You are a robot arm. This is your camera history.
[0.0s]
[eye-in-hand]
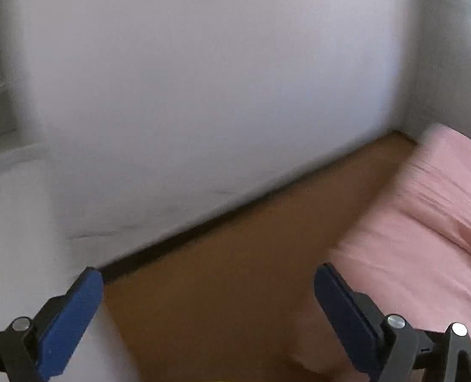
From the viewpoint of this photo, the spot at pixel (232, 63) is 80.8 cm away.
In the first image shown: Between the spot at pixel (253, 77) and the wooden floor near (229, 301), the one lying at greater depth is the spot at pixel (253, 77).
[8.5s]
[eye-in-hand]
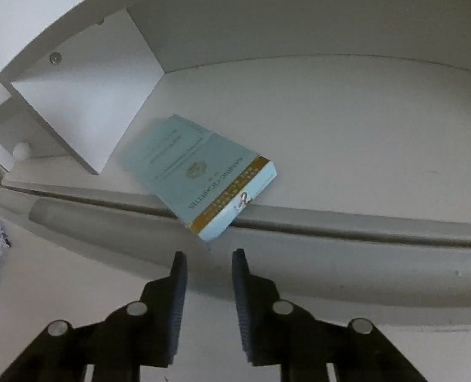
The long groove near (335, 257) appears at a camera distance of 13.7 cm.
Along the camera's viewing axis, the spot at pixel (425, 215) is 13.3 cm out.
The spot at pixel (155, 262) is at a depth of 16.7 cm.
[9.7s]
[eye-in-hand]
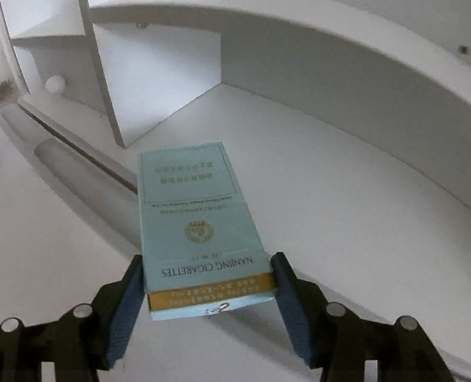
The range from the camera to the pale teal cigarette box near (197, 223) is 14.3 cm.
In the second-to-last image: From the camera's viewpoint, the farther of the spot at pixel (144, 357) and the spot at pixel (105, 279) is the spot at pixel (105, 279).
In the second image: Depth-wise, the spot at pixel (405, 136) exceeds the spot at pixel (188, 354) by 4.2 cm.
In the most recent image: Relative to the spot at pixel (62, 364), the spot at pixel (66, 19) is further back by 20.5 cm.
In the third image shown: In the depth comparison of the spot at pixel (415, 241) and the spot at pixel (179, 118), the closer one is the spot at pixel (415, 241).
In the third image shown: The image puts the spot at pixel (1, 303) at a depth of 12.1 cm.
